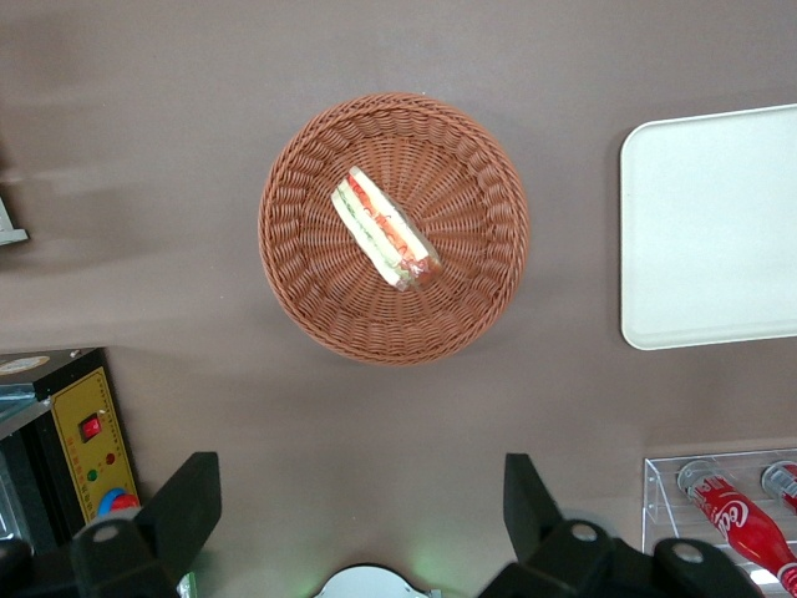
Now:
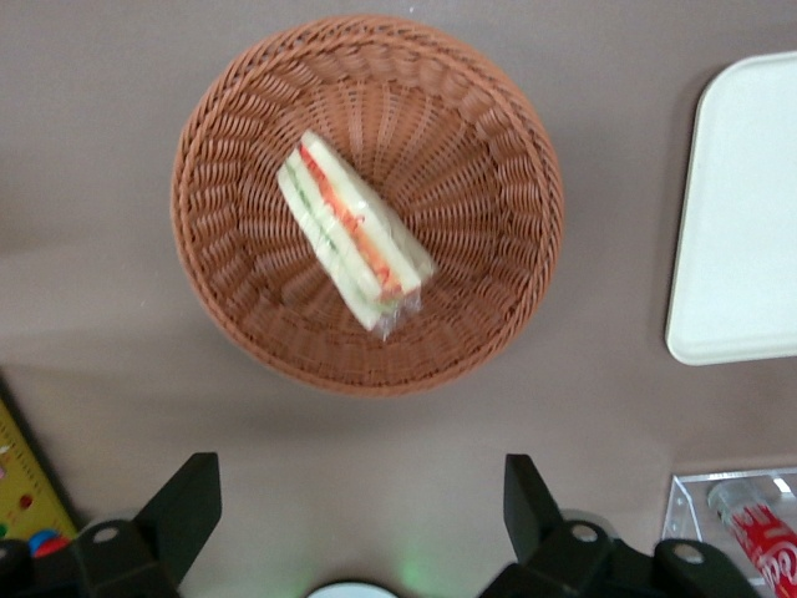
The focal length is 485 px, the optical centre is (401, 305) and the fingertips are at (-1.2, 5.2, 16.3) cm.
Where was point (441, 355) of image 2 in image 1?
[445, 333]
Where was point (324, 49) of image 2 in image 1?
[368, 112]
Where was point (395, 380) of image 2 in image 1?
[409, 352]
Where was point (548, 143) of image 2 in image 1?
[514, 172]
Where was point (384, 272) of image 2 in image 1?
[403, 247]
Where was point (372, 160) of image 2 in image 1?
[397, 187]
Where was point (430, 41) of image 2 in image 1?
[435, 107]
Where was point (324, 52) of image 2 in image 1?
[367, 115]
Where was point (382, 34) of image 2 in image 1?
[405, 103]
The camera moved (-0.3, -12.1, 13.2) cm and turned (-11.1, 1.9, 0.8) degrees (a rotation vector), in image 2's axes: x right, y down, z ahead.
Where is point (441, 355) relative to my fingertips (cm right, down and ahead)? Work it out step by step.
Same point in image 1: (445, 333)
Lens distortion: small
With the camera's turn undone = (445, 333) rotated by (11.1, -1.9, -0.8) degrees = (429, 238)
Disparity in y = 238 - 355 = -117 px
Pixels from centre = 238 - 305 = -67 px
Depth = (focal length × move down - pixels from centre × move ahead) / disparity = (485 × (-12.1) - (-67) × 13.2) / (-117) = (-5868.5 - (-884.4)) / (-117) = -4984.1 / (-117) = 42.6 cm
Right of the camera = (x - centre x) × depth / focal length = (441 - 401) × 42.6 / 485 = 3.5 cm
Down from the camera = (y - centre y) × depth / focal length = (355 - 305) × 42.6 / 485 = 4.4 cm
From the fingertips = (right, down, depth) - fingertips = (3.5, 4.4, 42.6) - (-1.2, 5.2, 16.3) = (4.7, -0.8, 26.3) cm
If I closed now, would that point be between the fingertips? no
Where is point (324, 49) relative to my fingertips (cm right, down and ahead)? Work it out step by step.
Same point in image 1: (368, 112)
Lens distortion: small
With the camera's turn undone = (368, 112) rotated by (11.1, -1.9, -0.8) degrees = (344, -8)
Disparity in y = -8 - 49 = -57 px
Pixels from centre = -8 - 305 = -313 px
Depth = (focal length × move down - pixels from centre × move ahead) / disparity = (485 × (-12.1) - (-313) × 13.2) / (-57) = (-5868.5 - (-4131.6)) / (-57) = -1736.9 / (-57) = 30.5 cm
Right of the camera ≈ -4.9 cm
Down from the camera ≈ -16.3 cm
From the fingertips = (right, down, depth) - fingertips = (-4.9, -16.3, 30.5) - (-1.2, 5.2, 16.3) = (-3.7, -21.5, 14.2) cm
If I closed now, would that point be between the fingertips? no
